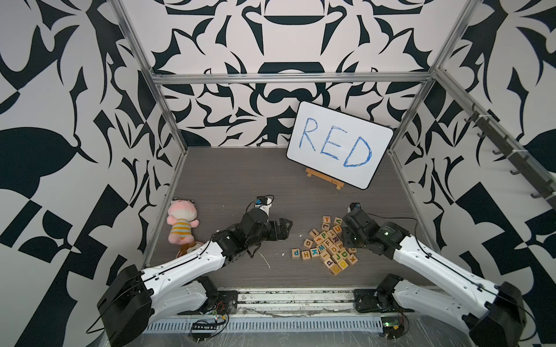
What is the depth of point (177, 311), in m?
0.564
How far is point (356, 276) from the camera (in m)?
0.822
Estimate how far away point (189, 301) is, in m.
0.579
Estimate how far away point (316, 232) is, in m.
0.893
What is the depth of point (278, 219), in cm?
95.4
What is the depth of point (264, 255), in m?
0.860
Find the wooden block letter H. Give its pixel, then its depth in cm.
(305, 254), 83.4 cm
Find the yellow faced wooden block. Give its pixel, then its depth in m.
(334, 269), 0.803 m
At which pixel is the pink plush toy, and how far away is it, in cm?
(183, 213), 89.3 cm
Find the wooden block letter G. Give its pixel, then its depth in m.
(307, 244), 0.859 m
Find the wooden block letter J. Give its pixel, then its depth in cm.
(338, 257), 83.1 cm
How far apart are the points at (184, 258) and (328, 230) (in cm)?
57.8
